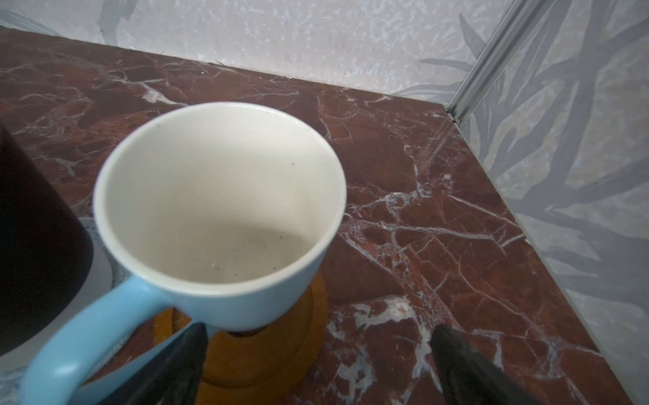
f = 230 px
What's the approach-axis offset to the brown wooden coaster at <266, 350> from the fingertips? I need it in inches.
1.0in
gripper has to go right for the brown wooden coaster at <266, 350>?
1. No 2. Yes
1
